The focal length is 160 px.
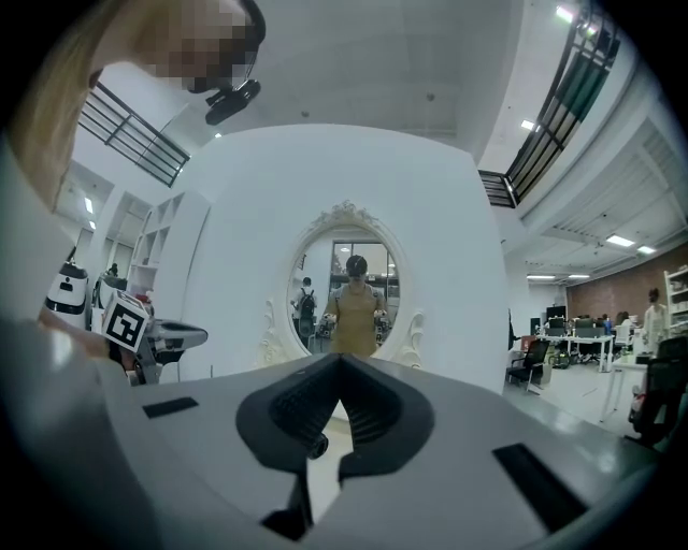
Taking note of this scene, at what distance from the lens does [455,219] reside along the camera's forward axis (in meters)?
0.592

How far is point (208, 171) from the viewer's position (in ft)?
4.520

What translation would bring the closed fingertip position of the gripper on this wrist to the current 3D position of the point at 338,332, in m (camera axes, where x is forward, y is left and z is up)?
(0.516, 0.013, -0.180)

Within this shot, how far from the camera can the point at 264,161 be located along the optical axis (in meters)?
1.040

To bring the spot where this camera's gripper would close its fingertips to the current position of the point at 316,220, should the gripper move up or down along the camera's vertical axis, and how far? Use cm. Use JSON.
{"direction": "up", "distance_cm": 28.5}

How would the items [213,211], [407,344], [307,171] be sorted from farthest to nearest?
1. [213,211]
2. [307,171]
3. [407,344]

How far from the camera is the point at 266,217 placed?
33.36 inches

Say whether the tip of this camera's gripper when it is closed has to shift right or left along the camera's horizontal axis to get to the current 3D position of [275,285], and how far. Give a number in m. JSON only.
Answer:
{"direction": "left", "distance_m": 0.287}

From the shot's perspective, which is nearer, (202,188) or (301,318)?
(301,318)

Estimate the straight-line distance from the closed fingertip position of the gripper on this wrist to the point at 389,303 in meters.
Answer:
0.517

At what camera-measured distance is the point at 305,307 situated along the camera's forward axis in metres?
0.672

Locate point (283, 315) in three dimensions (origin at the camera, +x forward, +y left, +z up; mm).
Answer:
(638, 247, -171)

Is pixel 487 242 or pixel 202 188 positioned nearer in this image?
pixel 487 242

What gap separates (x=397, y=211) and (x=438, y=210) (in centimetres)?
18.1

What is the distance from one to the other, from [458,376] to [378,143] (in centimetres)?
121.8

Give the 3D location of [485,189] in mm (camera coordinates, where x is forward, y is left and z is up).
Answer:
(594, -699, 415)

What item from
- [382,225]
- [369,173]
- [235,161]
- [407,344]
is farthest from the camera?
[235,161]

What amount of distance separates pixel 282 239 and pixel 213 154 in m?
2.159

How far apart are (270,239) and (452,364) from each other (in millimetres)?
968

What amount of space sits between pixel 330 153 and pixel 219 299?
1099 mm

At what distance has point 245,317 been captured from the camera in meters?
0.718

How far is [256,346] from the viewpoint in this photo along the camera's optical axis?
0.661 meters

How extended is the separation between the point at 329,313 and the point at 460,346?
51.3cm

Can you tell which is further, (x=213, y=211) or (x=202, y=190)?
(x=202, y=190)

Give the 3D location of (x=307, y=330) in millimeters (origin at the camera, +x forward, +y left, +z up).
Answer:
(647, 146, -235)

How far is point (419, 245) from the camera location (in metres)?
0.599

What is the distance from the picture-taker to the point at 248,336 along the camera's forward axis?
687mm
